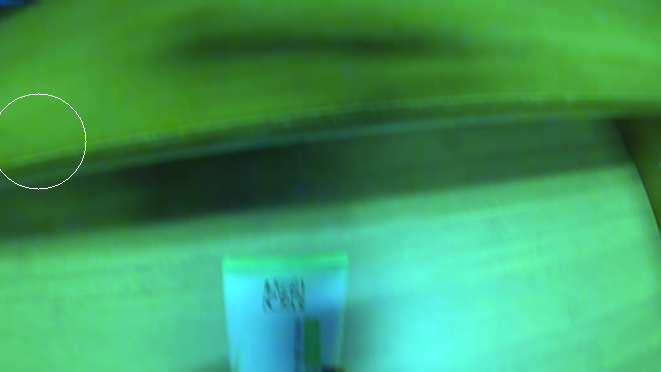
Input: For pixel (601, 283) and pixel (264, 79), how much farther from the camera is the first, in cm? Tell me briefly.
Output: Depth-wise, pixel (601, 283) exceeds pixel (264, 79) by 5.9 centimeters.
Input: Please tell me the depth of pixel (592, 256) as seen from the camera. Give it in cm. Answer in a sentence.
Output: As far as I can tell, pixel (592, 256) is 20.3 centimeters from the camera.
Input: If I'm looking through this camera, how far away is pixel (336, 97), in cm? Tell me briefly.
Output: The camera is separated from pixel (336, 97) by 13.6 centimeters.
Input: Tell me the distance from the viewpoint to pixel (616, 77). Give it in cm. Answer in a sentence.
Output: Relative to the camera, pixel (616, 77) sits at a depth of 14.8 centimeters.
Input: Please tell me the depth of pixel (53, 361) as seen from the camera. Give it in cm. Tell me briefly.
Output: The picture puts pixel (53, 361) at a depth of 17.2 centimeters.
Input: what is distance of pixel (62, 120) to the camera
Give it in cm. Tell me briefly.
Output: Looking through the camera, pixel (62, 120) is about 13.3 centimeters away.
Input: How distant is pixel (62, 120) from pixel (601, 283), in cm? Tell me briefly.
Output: From pixel (601, 283) to pixel (62, 120) it is 28.1 centimeters.
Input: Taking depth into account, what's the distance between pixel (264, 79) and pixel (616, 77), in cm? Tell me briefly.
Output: distance from pixel (264, 79) to pixel (616, 77) is roughly 15.1 centimeters
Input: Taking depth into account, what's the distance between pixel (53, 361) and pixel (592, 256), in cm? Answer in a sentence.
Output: In the real scene, pixel (53, 361) and pixel (592, 256) are separated by 31.0 centimeters, point to point.
